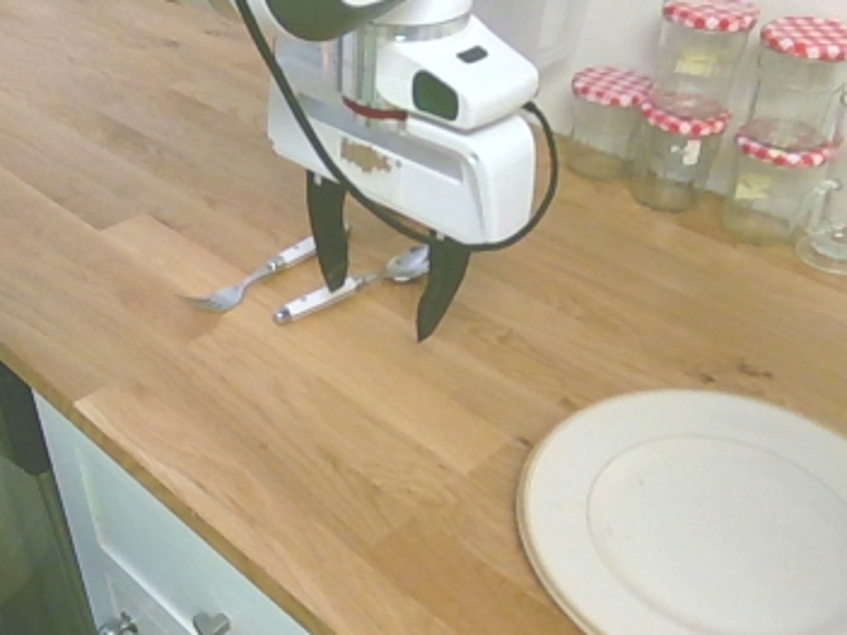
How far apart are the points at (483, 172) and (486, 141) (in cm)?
1.7
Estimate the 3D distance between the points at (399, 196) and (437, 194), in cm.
3.3
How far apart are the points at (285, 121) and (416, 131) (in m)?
0.12
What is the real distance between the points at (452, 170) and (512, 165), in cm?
3.8
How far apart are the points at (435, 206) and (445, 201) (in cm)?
0.9
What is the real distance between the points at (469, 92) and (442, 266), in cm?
12.7
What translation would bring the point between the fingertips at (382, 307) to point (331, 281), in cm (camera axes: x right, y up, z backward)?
-3.7, 2.0, -1.0
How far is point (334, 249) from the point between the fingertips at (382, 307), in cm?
5.4
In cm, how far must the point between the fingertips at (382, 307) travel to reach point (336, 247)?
5.4
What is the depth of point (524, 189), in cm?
56.0
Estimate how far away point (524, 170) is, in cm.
55.3
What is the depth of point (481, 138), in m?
0.53
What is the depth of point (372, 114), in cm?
56.6
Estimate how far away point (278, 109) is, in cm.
64.1
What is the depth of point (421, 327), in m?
0.65
